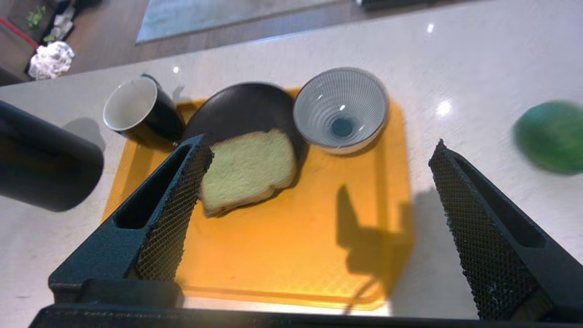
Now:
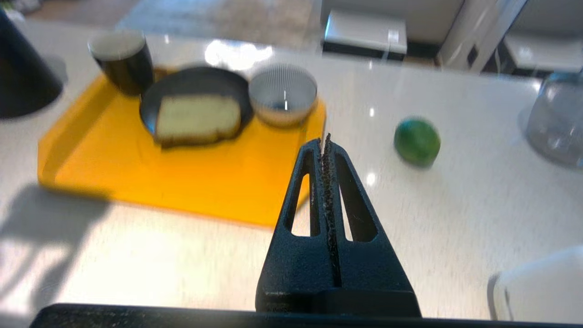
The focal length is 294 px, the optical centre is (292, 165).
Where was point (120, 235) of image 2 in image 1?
out of view
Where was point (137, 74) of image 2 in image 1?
[162, 128]
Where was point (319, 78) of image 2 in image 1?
[379, 60]
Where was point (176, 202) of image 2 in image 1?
[250, 285]
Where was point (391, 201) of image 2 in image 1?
hidden
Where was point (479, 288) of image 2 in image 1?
out of view
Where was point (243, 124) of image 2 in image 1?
[300, 162]
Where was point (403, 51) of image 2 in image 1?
out of view
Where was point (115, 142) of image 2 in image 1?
hidden
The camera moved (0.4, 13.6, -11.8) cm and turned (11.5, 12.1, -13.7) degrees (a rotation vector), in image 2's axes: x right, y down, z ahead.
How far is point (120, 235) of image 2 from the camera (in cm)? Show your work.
In image 1: out of view, so can't triangulate
Estimated depth ≈ 39.4 cm
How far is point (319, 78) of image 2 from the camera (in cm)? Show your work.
In image 1: (379, 60)
Lens distortion: small
Without the rotation = (379, 60) rotated by (-11.5, -12.1, 13.7) degrees = (326, 140)
Parallax in y = 140 − 78 = 62 px
Pixels from centre = 140 − 165 = -25 px
Depth = (focal length × move down − pixels from centre × move ahead) / parallax = (294 × 13.6 − (-25) × (-11.8)) / 62 = (3998.4 − 295) / 62 = 3703.4 / 62 = 59.7 cm
